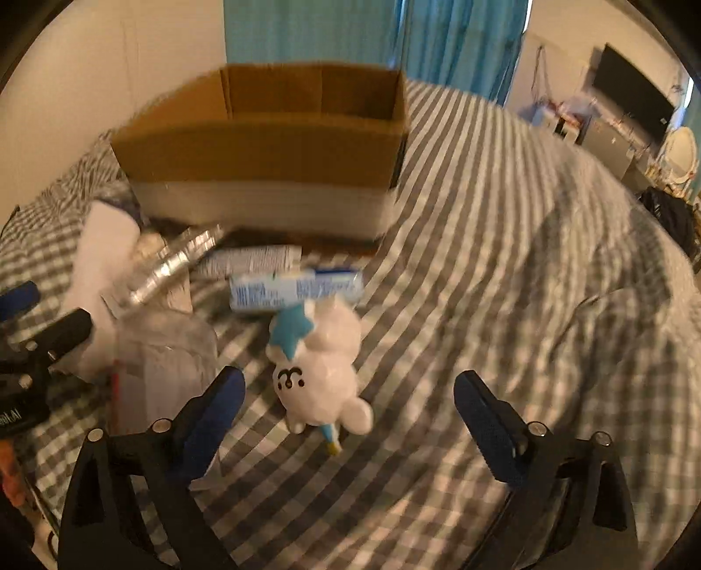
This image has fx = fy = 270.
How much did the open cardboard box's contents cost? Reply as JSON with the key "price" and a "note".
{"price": null, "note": "The photo can't show what the contents cost, so I can't tell."}
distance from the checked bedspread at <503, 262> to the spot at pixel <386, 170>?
The distance is about 134 mm.
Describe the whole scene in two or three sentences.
A gripper with two dark fingers is held over a bed with a checked cover, where a small white plush or toy lies near an open box and several small items. Curtains hang behind the bed, and a dark flat screen is mounted on the wall at the upper right.
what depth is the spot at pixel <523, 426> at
64 mm, roughly.
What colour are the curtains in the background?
Blue-teal
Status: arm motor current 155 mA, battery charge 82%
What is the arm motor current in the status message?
155 mA
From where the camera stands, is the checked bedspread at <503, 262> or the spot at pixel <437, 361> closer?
The spot at pixel <437, 361> sits closer.
